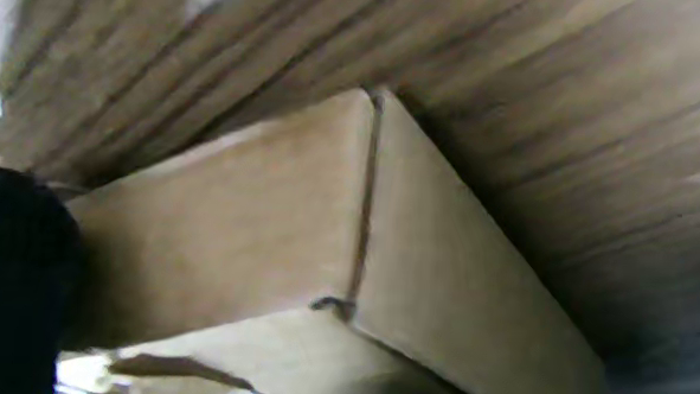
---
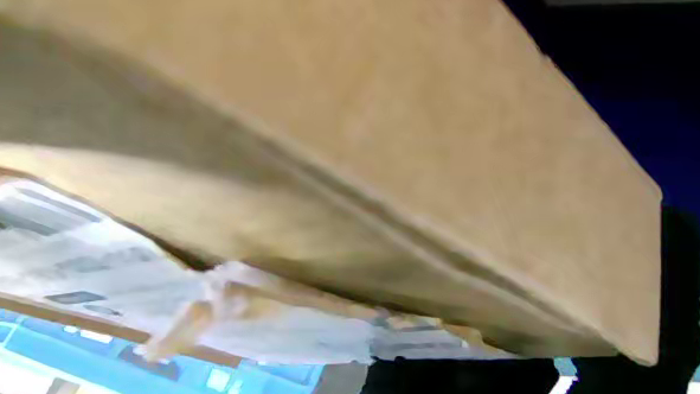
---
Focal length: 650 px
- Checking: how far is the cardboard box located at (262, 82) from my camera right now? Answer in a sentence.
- That's 2.1 in.
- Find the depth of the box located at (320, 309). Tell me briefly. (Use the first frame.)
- Roughly 2.6 in from the viewpoint.
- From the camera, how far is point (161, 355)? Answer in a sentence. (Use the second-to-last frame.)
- Its depth is about 3.2 in.
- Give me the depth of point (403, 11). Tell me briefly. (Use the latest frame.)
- Approximately 2.6 in.
